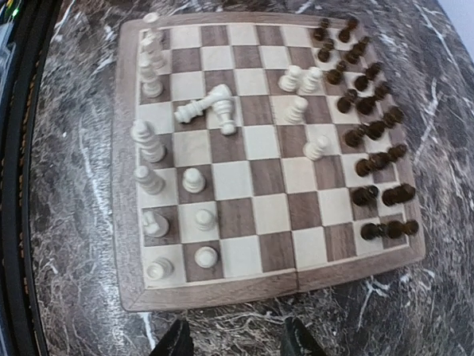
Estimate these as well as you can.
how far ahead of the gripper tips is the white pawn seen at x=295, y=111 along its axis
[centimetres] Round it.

About 17 cm

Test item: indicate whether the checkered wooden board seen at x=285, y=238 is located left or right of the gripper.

Right

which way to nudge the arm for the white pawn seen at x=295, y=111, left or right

Right

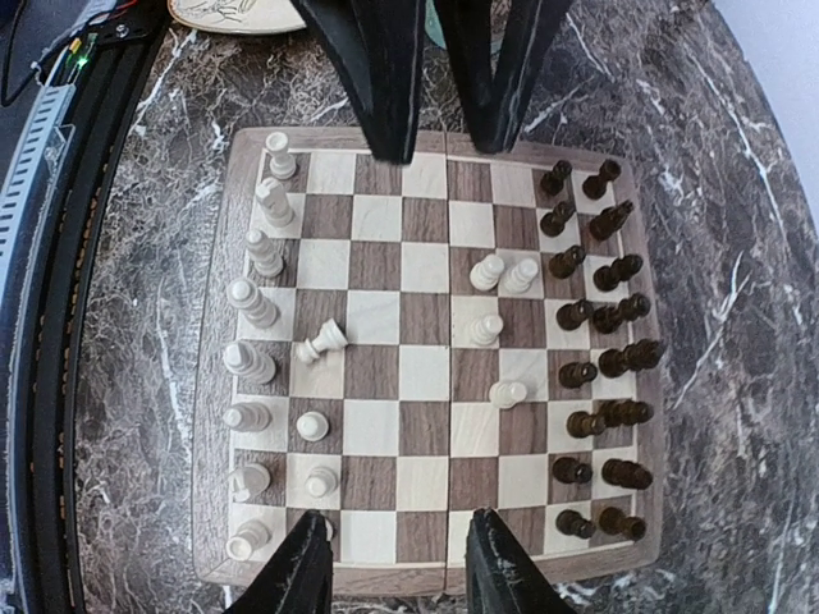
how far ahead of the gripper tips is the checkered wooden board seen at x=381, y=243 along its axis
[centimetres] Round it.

About 18 cm

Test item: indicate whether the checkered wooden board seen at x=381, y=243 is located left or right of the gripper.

Left

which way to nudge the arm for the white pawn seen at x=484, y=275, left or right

Right

